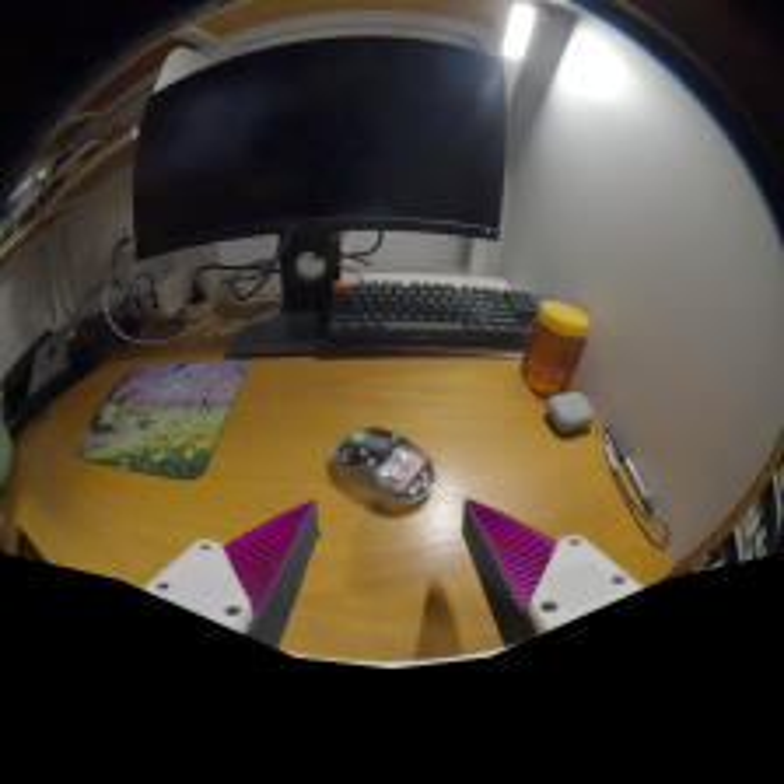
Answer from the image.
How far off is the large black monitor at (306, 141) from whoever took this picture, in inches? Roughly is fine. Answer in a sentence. Relative to the camera, the large black monitor at (306, 141) sits at a depth of 11 inches.
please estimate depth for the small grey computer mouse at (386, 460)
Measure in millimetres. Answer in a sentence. Seen from the camera, the small grey computer mouse at (386, 460) lies at a depth of 262 millimetres.
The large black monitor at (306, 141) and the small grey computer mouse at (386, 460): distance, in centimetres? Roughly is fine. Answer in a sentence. Going straight from the large black monitor at (306, 141) to the small grey computer mouse at (386, 460) covers 39 centimetres.
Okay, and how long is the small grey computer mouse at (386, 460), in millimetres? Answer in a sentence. Judging from the image, the small grey computer mouse at (386, 460) is about 94 millimetres long.
